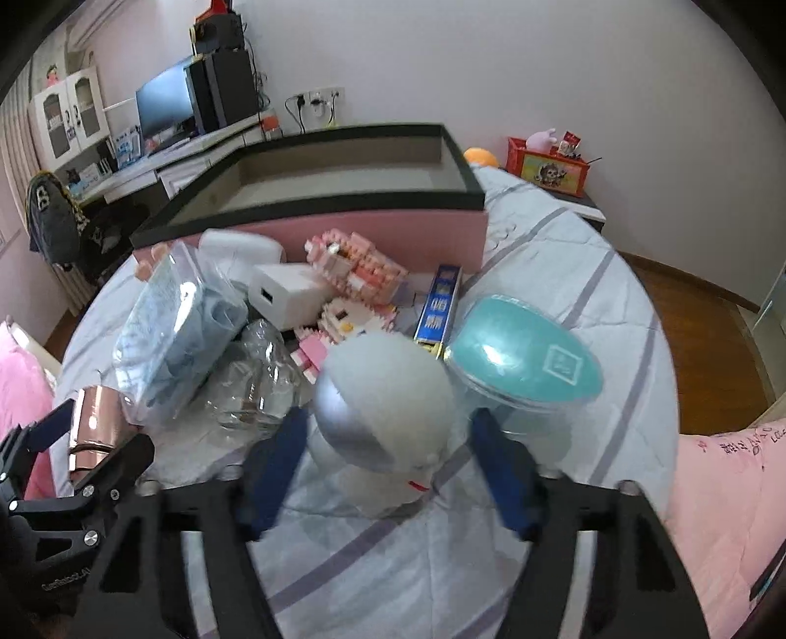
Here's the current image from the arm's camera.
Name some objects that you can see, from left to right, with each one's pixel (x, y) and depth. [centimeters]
1. white power adapter: [291, 296], 14.4 cm
2. pink block toy: [341, 319], 14.8 cm
3. pink block toy: [352, 264], 14.3 cm
4. pink open box: [409, 190], 16.0 cm
5. blue narrow box: [435, 323], 15.0 cm
6. teal plastic container: [504, 349], 11.6 cm
7. red box: [552, 171], 95.0 cm

